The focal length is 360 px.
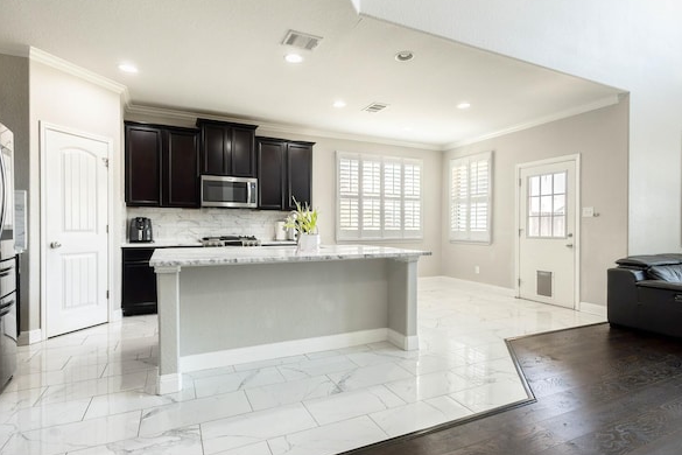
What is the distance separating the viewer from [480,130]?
595 cm

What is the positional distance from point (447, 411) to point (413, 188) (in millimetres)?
5072

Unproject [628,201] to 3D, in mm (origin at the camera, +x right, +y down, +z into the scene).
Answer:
(3373, -305, 4321)

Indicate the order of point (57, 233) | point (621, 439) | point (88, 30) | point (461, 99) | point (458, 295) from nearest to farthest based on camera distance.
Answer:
point (621, 439) → point (88, 30) → point (57, 233) → point (461, 99) → point (458, 295)

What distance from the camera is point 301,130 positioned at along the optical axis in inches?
230

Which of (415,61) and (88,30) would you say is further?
(415,61)

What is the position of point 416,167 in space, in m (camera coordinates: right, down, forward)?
(1.43, -1.14, 6.86)

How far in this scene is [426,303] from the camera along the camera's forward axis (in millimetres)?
5114

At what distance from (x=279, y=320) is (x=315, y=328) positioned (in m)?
0.34

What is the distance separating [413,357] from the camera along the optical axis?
3.02 m

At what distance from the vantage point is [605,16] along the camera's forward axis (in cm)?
424

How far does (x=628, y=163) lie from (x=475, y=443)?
162 inches

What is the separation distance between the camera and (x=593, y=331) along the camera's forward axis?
3.88 meters

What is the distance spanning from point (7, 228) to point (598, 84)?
5.59 meters

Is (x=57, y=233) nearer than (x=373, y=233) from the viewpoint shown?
Yes

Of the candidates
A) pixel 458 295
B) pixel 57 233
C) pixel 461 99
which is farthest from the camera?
pixel 458 295

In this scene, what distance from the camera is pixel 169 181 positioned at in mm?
4710

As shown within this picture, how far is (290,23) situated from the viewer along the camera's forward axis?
284cm

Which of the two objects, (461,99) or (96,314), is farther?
(461,99)

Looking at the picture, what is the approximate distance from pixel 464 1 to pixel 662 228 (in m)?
3.89

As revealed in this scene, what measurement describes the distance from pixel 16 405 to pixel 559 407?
10.9 feet

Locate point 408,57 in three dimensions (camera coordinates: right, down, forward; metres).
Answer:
(0.63, -1.59, 3.41)

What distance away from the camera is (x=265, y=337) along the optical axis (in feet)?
9.58
